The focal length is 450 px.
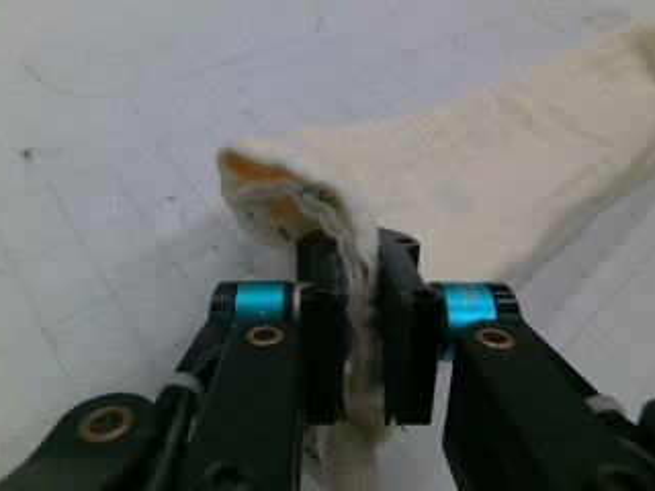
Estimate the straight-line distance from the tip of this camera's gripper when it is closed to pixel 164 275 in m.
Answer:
0.06

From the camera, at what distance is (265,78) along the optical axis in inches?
7.88

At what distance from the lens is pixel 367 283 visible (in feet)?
0.31

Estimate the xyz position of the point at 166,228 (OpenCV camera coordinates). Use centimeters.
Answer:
(-5.4, -0.6, 14.6)

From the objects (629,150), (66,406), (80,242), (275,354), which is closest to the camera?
(275,354)

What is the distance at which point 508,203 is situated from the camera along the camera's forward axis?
170mm

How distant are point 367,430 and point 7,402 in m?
0.09

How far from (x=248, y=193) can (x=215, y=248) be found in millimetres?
44

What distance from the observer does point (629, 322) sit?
16.0cm

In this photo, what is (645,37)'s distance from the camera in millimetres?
241

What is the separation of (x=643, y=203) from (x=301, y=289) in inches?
7.41

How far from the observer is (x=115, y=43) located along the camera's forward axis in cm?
19.5

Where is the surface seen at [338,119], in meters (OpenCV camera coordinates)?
(0.005, -0.055, 0.193)

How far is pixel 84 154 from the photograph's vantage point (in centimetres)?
15.6

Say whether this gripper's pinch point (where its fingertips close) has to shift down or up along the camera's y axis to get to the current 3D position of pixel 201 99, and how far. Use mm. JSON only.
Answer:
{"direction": "up", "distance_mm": 69}

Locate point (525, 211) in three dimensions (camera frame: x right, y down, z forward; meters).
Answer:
(0.073, -0.013, 0.167)

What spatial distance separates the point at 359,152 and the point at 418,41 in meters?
0.11

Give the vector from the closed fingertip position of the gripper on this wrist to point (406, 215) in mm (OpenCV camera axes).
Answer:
(23, -18, 50)

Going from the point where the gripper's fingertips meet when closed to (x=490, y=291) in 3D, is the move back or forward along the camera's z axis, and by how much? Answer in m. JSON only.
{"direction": "back", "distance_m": 0.031}

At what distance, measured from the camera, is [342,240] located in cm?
9.6

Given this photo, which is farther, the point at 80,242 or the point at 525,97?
the point at 525,97

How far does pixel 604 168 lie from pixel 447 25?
0.422 ft

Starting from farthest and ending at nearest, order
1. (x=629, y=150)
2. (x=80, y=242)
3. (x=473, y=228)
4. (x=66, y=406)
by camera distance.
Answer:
(x=629, y=150) > (x=473, y=228) > (x=80, y=242) > (x=66, y=406)

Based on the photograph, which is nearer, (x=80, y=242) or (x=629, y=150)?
(x=80, y=242)

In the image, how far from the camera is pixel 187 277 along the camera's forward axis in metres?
0.14

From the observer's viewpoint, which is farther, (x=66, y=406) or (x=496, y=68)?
(x=496, y=68)

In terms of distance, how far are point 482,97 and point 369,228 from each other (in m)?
0.13
